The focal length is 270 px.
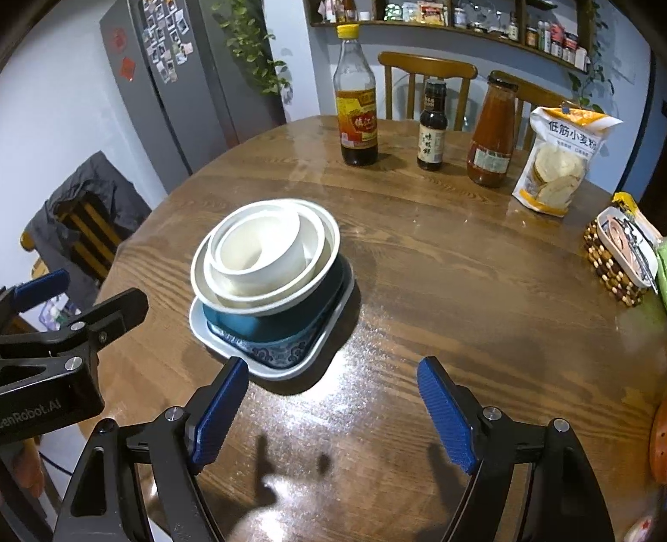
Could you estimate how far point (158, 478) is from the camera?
0.043 metres

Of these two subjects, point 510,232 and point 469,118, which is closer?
point 510,232

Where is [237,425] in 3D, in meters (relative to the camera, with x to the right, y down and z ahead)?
(-0.087, 0.137, 0.197)

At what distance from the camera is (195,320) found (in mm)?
242

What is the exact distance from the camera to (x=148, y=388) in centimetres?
22.1

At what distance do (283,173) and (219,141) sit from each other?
3.134 feet

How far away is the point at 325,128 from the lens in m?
0.559

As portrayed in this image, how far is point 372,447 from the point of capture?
0.584 feet

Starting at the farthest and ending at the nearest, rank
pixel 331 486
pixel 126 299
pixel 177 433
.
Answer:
pixel 331 486, pixel 126 299, pixel 177 433

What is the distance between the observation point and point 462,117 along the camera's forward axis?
0.920 metres

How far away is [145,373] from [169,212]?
12.28 inches

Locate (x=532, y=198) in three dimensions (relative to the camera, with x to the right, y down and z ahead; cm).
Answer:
(30.8, -11.9, 31.8)

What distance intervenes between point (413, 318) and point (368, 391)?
0.084 meters

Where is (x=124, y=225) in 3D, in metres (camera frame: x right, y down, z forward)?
(-0.789, -0.186, 0.769)

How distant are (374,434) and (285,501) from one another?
9.7 cm

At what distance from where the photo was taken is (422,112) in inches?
13.51

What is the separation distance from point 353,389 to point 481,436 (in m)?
0.160

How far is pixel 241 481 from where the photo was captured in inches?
6.46

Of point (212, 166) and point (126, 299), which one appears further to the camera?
point (212, 166)

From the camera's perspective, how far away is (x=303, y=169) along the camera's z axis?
44.3 cm

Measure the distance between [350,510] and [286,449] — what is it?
0.076 meters

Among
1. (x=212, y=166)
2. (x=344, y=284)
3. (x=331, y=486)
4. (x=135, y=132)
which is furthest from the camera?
(x=135, y=132)

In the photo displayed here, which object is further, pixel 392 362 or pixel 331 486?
pixel 392 362
